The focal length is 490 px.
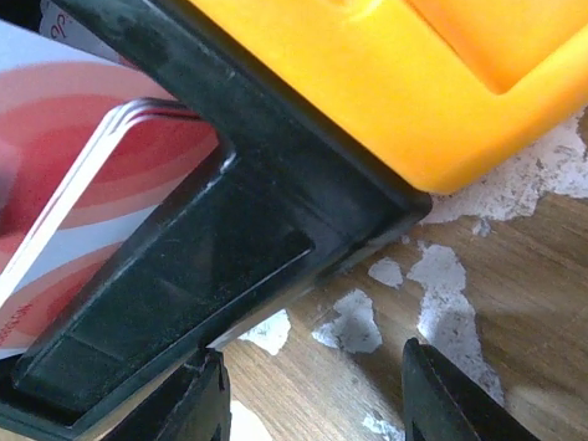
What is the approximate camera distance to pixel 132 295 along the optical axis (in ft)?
0.287

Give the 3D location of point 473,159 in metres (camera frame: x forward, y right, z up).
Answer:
(0.060, 0.023, 0.008)

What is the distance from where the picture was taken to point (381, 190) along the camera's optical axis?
6.6cm

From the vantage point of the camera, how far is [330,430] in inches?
4.44

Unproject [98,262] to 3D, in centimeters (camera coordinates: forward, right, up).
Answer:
(9.0, -3.5, -0.8)

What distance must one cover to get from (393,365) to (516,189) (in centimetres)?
4.4

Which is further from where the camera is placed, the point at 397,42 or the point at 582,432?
the point at 582,432

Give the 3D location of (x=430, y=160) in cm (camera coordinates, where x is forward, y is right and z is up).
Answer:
(6.1, 1.7, 0.8)

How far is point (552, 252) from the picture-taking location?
82mm

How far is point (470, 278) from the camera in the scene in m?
0.091

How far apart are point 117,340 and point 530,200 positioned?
8.2 cm

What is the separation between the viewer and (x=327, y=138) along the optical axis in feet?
0.202

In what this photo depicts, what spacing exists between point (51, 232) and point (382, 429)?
2.99 inches

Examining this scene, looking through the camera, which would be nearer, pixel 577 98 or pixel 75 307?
pixel 577 98

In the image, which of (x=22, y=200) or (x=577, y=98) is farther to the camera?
(x=22, y=200)

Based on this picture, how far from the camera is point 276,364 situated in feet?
0.407

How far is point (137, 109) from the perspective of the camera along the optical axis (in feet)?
0.213

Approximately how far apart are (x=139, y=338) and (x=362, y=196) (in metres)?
0.055

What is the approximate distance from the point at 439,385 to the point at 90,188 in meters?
0.062

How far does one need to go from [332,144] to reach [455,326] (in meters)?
0.051

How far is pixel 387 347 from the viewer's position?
0.103 m
